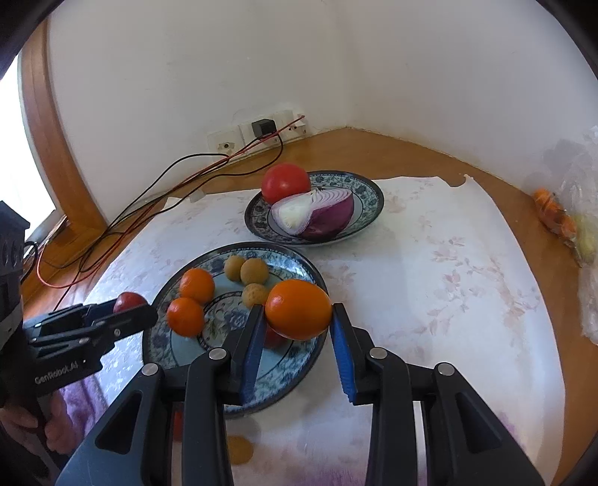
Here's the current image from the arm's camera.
camera to the tomato located at (285, 182) distance pls
[centimetres]
about 27 cm
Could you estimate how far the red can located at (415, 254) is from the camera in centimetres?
I'd need a view that shows the red can, and this one doesn't.
At which pixel can you see a wooden table, and how far away, in centimetres?
(392, 157), 41 cm
I'm trying to figure out if the spot at pixel (141, 170) or the spot at pixel (450, 122) is closer to the camera. Which?
the spot at pixel (450, 122)
